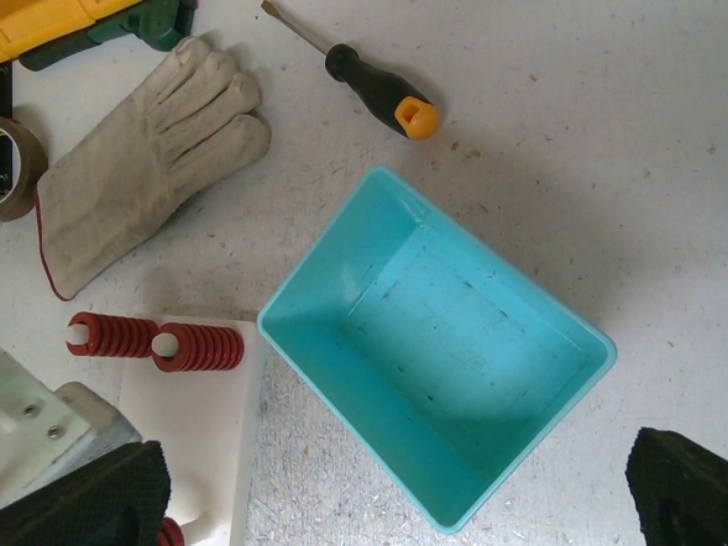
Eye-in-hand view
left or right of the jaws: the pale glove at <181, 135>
Left.
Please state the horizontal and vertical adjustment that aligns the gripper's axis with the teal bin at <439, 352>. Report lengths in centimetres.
2.8 cm right and 8.7 cm down.
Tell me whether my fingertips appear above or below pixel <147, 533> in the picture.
Above.
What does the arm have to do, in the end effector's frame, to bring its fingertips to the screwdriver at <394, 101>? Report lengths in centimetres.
0.1 cm right, 4.6 cm up and 24.1 cm forward.
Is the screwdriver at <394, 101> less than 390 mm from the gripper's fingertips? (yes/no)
Yes.
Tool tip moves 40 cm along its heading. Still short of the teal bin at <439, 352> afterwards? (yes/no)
No.
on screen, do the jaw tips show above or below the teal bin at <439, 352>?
Below.
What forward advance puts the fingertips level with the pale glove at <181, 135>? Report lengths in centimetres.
Approximately 30.6 cm.
